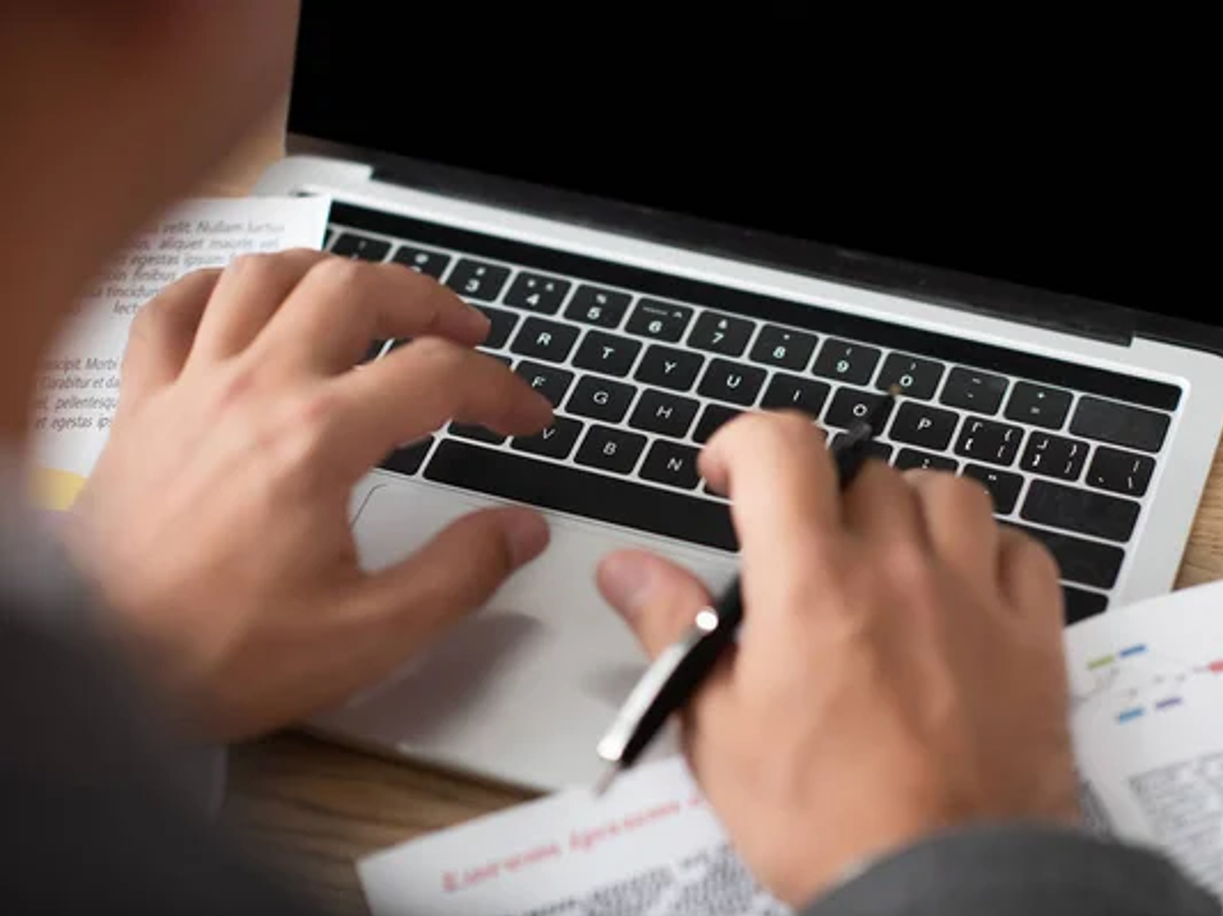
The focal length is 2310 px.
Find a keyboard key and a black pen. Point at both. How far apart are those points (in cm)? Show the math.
Keyboard key: pixel (583, 494), depth ≈ 68.2 cm
Black pen: pixel (710, 634), depth ≈ 58.3 cm
Difference in the image plane ≈ 5.0 cm
Depth difference = 68.2 − 58.3 = 9.9 cm
Total distance = √(difference in the image plane² + depth difference²) = √(5.0² + 9.9²) = 11.1 cm
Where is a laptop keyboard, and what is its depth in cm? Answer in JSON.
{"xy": [762, 356], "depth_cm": 71.6}
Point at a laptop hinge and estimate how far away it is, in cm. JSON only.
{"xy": [772, 251], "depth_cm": 73.8}
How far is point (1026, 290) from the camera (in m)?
0.71
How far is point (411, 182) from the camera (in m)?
0.77
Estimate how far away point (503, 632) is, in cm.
64.0
